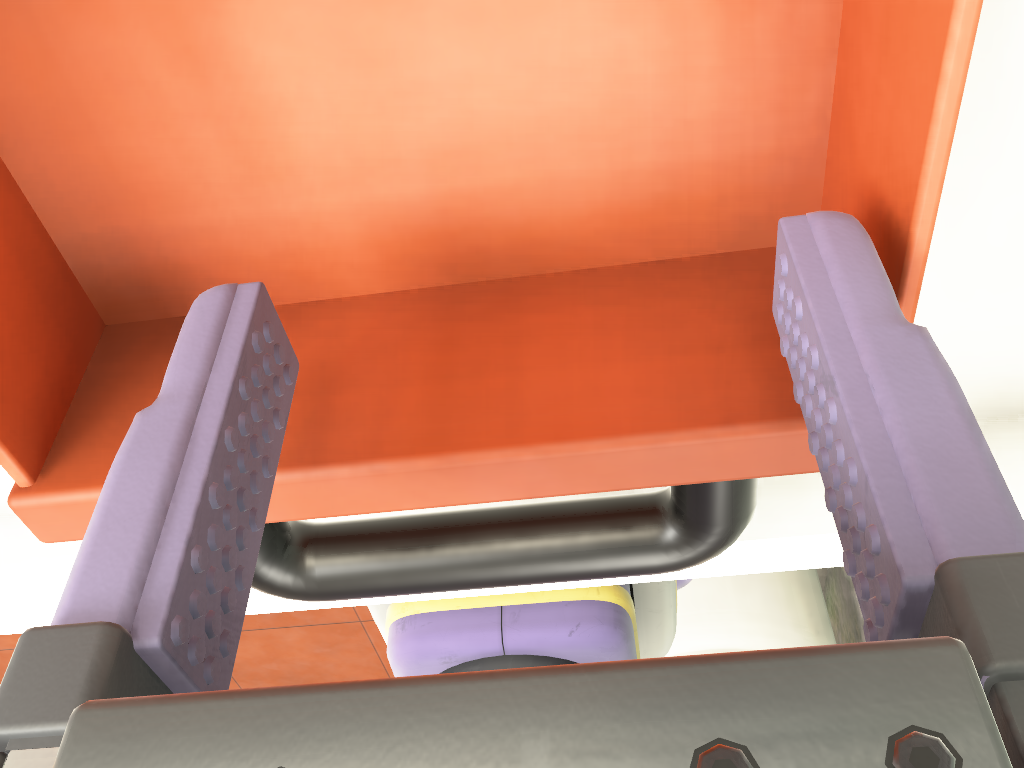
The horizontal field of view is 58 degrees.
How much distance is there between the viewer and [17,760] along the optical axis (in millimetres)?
80

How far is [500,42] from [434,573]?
98 millimetres

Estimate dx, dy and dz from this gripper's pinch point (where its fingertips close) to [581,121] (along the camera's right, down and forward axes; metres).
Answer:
(0.010, -0.029, 0.018)

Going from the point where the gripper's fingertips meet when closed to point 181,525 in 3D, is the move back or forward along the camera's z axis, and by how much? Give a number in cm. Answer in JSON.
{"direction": "back", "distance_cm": 3.1}

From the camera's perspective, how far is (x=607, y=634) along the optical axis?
505mm

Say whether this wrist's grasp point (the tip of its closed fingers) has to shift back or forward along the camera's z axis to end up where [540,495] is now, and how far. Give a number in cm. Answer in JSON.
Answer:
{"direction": "forward", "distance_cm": 1.9}

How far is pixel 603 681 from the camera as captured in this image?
0.069 meters

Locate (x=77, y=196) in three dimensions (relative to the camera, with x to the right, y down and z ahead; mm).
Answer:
(-74, -32, 158)

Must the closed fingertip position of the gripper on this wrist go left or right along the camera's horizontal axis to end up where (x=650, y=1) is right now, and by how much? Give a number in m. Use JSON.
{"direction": "right", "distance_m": 0.019}

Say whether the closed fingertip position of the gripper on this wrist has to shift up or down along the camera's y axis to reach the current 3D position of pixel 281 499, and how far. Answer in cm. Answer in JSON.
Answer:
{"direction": "down", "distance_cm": 3.1}

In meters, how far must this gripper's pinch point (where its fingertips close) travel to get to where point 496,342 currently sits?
0.030

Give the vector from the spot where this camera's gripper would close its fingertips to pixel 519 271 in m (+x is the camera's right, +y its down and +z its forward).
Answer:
(0.000, -0.008, 0.040)

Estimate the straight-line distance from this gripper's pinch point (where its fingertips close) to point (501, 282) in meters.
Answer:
0.041

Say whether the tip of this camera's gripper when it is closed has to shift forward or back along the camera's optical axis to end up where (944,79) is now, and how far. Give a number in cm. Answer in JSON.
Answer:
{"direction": "back", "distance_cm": 2.9}

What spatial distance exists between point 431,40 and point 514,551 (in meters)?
0.093

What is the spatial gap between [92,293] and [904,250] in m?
0.139

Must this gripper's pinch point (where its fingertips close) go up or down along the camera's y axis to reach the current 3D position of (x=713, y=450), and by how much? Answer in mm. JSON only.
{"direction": "down", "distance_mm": 23}

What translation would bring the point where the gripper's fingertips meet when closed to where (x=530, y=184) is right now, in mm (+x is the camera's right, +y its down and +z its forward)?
(2, -21, 27)

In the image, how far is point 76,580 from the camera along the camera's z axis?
0.095 m

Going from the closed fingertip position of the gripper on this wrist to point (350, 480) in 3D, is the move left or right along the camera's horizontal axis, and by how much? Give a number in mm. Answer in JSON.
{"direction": "left", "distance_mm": 27}
